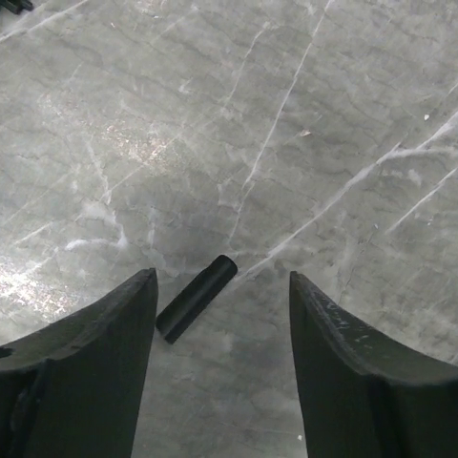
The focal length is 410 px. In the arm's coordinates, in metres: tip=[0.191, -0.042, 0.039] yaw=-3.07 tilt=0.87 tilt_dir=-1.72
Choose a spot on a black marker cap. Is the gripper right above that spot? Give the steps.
Black marker cap: at (197, 298)
Going straight down, the gripper lands at: (210, 269)
Error right in the image: about -0.006 m
Error up in the image: about -0.012 m
Image right, in the arm's axes = (cos(yaw), sin(yaw)) = (cos(-3.07), sin(-3.07)) = (-0.997, -0.072)
Image up, in the arm's axes = (-sin(yaw), cos(yaw)) = (0.072, -0.997)
Move = error right * image right + error up * image up = -0.006 * (-0.997, -0.072) + (-0.012) * (0.072, -0.997) = (0.005, 0.012) m
Goal = tip + move = (0.191, -0.042) + (0.005, 0.012) = (0.196, -0.030) m
Length of the move = sqrt(0.005^2 + 0.012^2) = 0.013 m
Lined up (within 0.02 m)? 0.013 < 0.02, so yes
